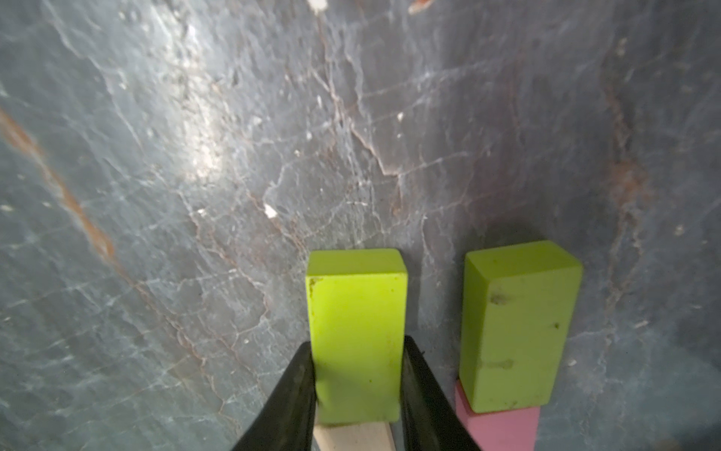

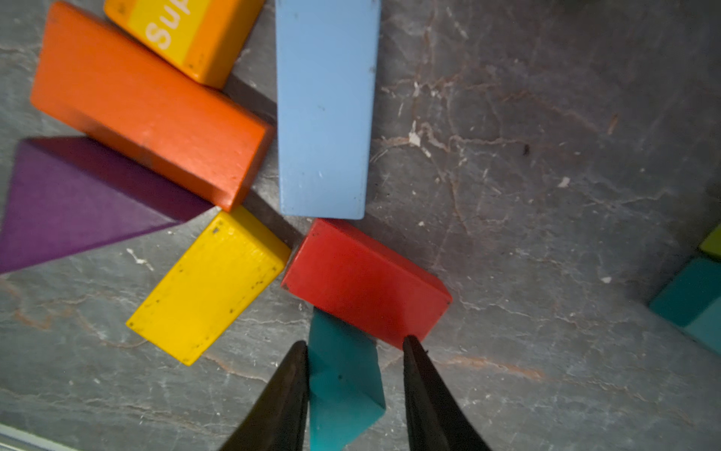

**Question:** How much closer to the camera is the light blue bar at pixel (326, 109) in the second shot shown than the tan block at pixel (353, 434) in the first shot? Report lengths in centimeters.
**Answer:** 2.4 cm

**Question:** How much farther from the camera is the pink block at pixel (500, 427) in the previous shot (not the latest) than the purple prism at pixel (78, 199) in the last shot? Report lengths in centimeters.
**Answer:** 3.5 cm

